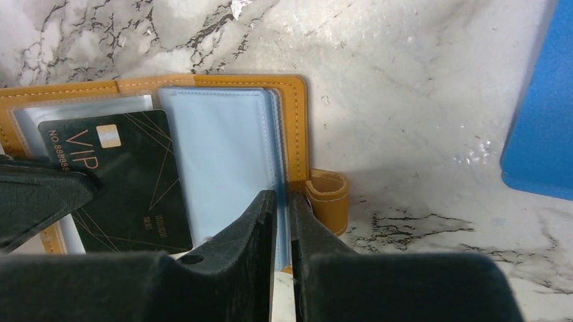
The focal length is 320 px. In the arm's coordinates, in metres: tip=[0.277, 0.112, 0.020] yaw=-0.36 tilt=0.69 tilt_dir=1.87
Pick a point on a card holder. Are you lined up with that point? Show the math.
Card holder: pixel (323, 184)
Going straight down, the gripper lands at: (291, 190)
Error right in the picture ~ 0.017 m
Error up in the picture ~ 0.009 m
Picture right, in the arm's axes = (cos(yaw), sin(yaw)) = (cos(-0.36), sin(-0.36)) = (0.936, -0.352)
Picture up, in the arm's axes = (-sin(yaw), cos(yaw)) = (0.352, 0.936)
Move = error right * picture right + error up * picture up = 0.017 * (0.936, -0.352) + 0.009 * (0.352, 0.936) = (0.019, 0.002) m
Goal = tip + move = (0.277, 0.112) + (0.019, 0.002) = (0.296, 0.114) m
Length of the move = sqrt(0.019**2 + 0.002**2) = 0.019 m
Lined up (within 0.02 m)? 0.019 < 0.02, so yes
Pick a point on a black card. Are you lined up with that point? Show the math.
Black card: pixel (115, 146)
Going straight down, the gripper lands at: (291, 190)
Error right in the picture ~ -0.075 m
Error up in the picture ~ 0.023 m
Picture right, in the arm's axes = (cos(yaw), sin(yaw)) = (cos(-0.36), sin(-0.36)) = (0.936, -0.352)
Picture up, in the arm's axes = (-sin(yaw), cos(yaw)) = (0.352, 0.936)
Move = error right * picture right + error up * picture up = -0.075 * (0.936, -0.352) + 0.023 * (0.352, 0.936) = (-0.062, 0.048) m
Goal = tip + move = (0.277, 0.112) + (-0.062, 0.048) = (0.215, 0.160) m
Length of the move = sqrt((-0.062)**2 + 0.048**2) = 0.078 m
Lined up (within 0.02 m)? 0.078 >= 0.02, so no
